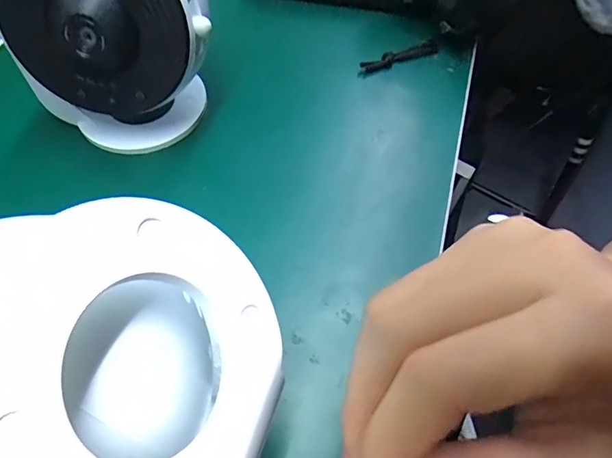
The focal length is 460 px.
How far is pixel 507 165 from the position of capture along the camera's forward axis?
1291mm

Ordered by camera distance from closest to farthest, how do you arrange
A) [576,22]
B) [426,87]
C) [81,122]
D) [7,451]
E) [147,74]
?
1. [7,451]
2. [147,74]
3. [81,122]
4. [426,87]
5. [576,22]

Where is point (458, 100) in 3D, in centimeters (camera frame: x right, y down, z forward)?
(11.0, -9.2, 33.2)

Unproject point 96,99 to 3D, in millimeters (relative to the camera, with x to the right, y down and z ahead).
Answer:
(-119, -74, 264)

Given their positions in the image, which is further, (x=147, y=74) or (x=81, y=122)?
(x=81, y=122)

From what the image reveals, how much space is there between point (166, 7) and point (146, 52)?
0.088 feet

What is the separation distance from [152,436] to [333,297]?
132 mm

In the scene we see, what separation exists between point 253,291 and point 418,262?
0.868 feet

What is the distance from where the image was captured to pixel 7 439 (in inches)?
3.41

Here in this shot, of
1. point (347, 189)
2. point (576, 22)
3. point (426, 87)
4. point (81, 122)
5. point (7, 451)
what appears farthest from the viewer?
point (576, 22)

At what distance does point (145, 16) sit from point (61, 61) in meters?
0.056

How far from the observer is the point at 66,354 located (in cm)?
9.9

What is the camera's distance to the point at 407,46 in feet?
1.121

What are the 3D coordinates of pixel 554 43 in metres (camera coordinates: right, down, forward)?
(0.386, -0.288, 0.717)

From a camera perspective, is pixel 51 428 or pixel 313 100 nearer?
pixel 51 428

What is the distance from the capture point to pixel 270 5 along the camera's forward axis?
37.4 cm

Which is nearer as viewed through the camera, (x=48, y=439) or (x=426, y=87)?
(x=48, y=439)

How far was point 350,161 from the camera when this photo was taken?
37.1 cm

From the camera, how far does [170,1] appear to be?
23.1 cm

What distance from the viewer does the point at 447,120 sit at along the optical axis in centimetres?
33.9

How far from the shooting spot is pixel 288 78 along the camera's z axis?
1.168 feet

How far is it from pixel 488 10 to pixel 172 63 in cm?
58.6

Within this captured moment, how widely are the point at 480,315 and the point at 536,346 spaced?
1.5 centimetres
